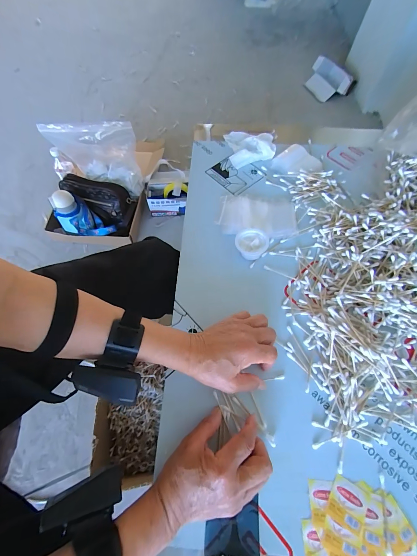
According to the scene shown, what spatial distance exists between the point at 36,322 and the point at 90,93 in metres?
1.666

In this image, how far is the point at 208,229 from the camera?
1.510ft

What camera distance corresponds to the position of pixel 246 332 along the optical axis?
1.053ft

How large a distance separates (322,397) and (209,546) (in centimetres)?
21.2

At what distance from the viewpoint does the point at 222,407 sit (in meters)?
0.335

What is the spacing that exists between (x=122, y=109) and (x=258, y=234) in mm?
1376

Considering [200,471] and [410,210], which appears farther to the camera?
[410,210]

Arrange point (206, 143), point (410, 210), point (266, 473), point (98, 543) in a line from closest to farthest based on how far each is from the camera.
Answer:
1. point (98, 543)
2. point (266, 473)
3. point (410, 210)
4. point (206, 143)

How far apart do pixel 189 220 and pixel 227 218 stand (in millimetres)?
69

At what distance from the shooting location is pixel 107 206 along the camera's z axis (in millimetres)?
930

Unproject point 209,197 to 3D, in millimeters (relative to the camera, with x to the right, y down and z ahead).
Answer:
(2, -155, 490)

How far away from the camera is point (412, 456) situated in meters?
0.314

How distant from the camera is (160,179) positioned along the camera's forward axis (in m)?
1.041

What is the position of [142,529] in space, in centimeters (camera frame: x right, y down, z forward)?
(-6.2, 23.6, 23.8)

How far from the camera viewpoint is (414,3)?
114.1cm

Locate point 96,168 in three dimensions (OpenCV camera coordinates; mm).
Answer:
(-415, -404, 939)

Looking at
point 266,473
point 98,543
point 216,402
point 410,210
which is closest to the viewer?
point 98,543

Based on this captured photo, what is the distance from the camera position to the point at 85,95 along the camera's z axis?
1.408m

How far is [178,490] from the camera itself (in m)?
0.259

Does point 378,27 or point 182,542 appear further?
point 378,27

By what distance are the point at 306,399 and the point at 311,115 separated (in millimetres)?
1607

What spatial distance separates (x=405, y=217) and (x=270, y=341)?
27.9 centimetres

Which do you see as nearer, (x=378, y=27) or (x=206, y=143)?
(x=206, y=143)
